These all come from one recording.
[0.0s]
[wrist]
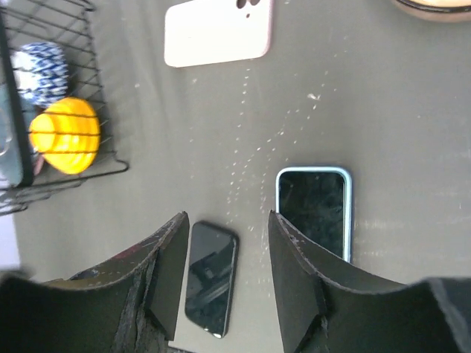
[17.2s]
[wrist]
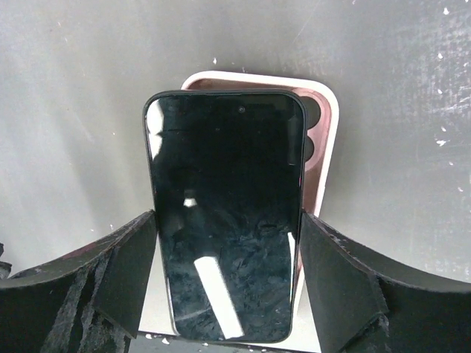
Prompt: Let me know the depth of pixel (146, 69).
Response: Its depth is about 162mm.

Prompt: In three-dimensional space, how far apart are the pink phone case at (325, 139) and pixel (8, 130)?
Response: 228mm or so.

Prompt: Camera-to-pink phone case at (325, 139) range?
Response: About 141mm from the camera.

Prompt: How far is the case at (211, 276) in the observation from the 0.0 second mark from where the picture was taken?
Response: It's about 376mm away.

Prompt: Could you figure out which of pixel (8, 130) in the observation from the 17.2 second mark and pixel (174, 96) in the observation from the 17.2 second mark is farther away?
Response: Looks like pixel (8, 130) in the observation from the 17.2 second mark.

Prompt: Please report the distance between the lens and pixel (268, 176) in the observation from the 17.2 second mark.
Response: 134mm from the camera.

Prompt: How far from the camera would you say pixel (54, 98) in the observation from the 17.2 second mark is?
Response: Depth: 191mm.

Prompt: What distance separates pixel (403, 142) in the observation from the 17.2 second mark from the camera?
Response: I'd estimate 131mm.

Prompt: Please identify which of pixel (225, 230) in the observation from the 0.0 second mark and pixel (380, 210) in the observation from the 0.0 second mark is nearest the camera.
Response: The nearer one is pixel (380, 210) in the observation from the 0.0 second mark.

